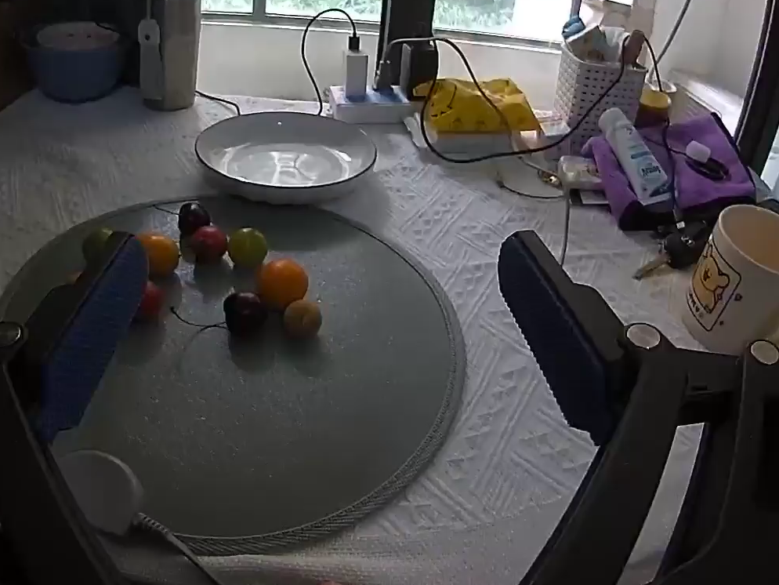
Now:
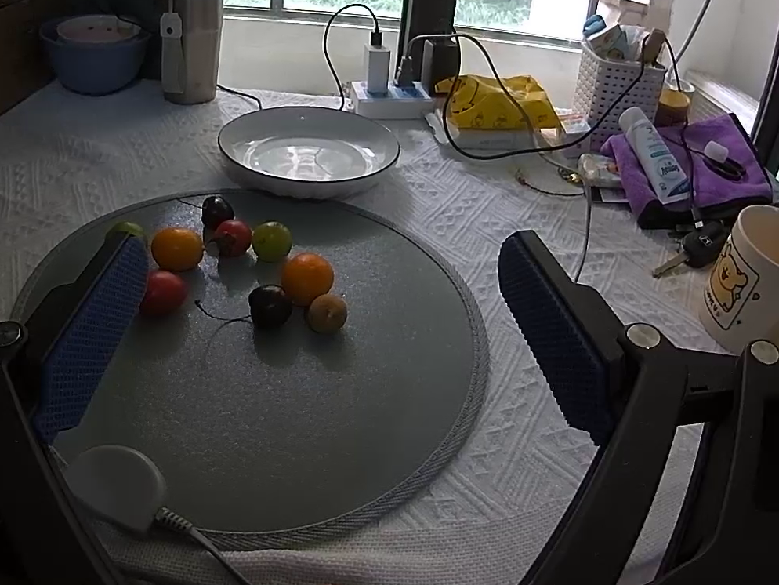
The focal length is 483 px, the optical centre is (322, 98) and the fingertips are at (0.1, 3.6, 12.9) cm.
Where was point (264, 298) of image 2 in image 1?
[239, 304]
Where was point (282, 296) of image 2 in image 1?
[257, 301]
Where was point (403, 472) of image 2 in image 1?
[379, 477]
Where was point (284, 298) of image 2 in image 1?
[259, 304]
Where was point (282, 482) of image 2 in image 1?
[257, 487]
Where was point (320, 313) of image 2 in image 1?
[295, 319]
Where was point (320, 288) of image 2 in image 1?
[296, 294]
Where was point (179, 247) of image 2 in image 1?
[155, 253]
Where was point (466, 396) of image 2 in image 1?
[443, 400]
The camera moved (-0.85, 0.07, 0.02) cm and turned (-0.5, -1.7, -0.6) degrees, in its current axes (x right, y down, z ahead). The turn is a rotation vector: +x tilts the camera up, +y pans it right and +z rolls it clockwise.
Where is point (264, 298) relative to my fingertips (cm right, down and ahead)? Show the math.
Same point in image 1: (239, 304)
Lens distortion: too large to triangulate
Estimated depth ≈ 27.4 cm
Right of the camera ≈ -3.5 cm
Down from the camera ≈ 12.1 cm
From the fingertips = (right, down, depth) - fingertips = (-3.5, 12.1, 27.4) - (0.1, 3.6, 12.9) = (-3.6, 8.5, 14.5) cm
Between the fingers? no
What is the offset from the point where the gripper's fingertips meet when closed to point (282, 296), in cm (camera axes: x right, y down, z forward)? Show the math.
Same point in image 1: (257, 301)
Lens distortion: too large to triangulate
Estimated depth ≈ 27.6 cm
Right of the camera ≈ -2.4 cm
Down from the camera ≈ 12.0 cm
From the fingertips = (right, down, depth) - fingertips = (-2.4, 12.0, 27.6) - (0.1, 3.6, 12.9) = (-2.5, 8.4, 14.7) cm
Between the fingers? no
